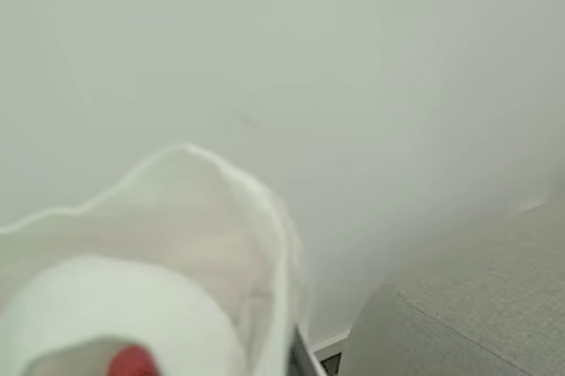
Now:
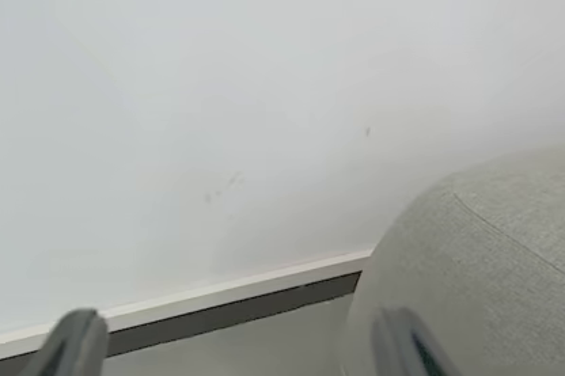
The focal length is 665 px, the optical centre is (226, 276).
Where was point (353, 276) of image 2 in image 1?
[336, 358]
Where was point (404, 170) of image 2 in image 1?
[372, 253]
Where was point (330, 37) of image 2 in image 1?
[281, 164]
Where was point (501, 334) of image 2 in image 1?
out of view
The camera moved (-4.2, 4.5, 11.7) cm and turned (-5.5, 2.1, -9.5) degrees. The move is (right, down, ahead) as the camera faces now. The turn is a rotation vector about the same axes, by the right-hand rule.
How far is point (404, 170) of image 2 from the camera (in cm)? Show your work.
Same point in image 1: (372, 253)
Lens distortion: small
Without the rotation = (372, 253) rotated by (5.5, -2.1, 9.5) degrees = (355, 212)
Disparity in x = 355 - 404 = -49 px
Pixels from centre = 355 - 226 = 129 px
Depth = (focal length * move right - pixels from centre * move ahead) / disparity = (665 * (-4.2) - 129 * 11.7) / (-49) = (-2793 - 1509.3) / (-49) = -4302.3 / (-49) = 87.8 cm
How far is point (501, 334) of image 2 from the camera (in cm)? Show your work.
Same point in image 1: out of view, so can't triangulate
Estimated depth ~ 47.7 cm
